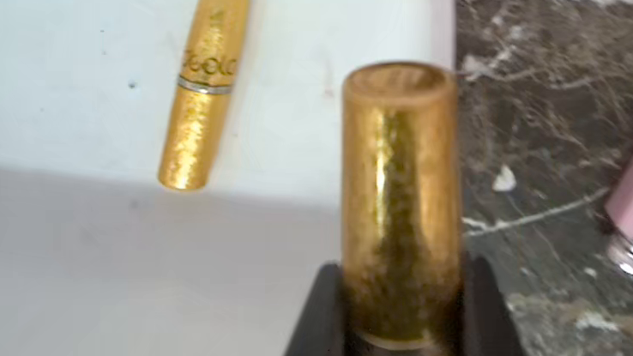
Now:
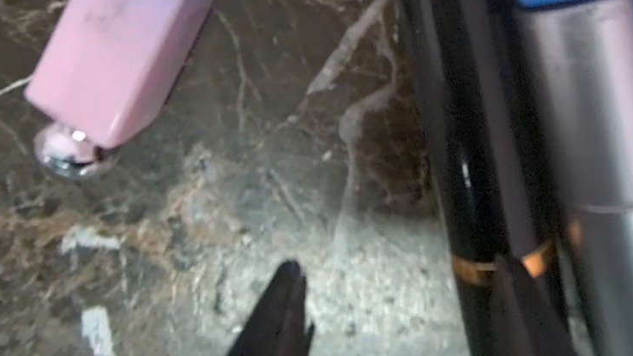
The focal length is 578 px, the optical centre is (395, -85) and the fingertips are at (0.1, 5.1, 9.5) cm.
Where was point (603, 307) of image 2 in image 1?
out of view
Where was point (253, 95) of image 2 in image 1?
out of view
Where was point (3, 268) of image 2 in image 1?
[537, 334]
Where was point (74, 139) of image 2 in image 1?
out of view
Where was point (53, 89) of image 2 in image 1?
out of view
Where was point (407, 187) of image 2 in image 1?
out of view
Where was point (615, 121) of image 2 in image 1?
out of view
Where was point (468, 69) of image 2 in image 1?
out of view
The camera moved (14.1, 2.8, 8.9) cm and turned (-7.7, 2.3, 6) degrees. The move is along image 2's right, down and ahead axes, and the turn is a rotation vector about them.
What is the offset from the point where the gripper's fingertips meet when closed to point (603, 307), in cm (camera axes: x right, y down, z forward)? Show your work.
In image 1: out of view, so can't triangulate
Estimated depth ≈ 10.0 cm
Right of the camera ≈ 3.6 cm
Down from the camera ≈ 6.3 cm
Offset = (right, down, depth) - fingertips = (3.6, 6.3, 10.0) - (0.1, 5.1, 9.5) = (3.5, 1.2, 0.5) cm
Is that point where the fingertips would close? maybe
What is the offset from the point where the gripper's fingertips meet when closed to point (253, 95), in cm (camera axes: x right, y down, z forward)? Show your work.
In image 1: out of view, so can't triangulate
Estimated depth ≈ 12.4 cm
Right of the camera ≈ -3.0 cm
Down from the camera ≈ 3.6 cm
Offset = (right, down, depth) - fingertips = (-3.0, 3.6, 12.4) - (0.1, 5.1, 9.5) = (-3.1, -1.5, 2.9) cm
Is that point where the fingertips would close? no
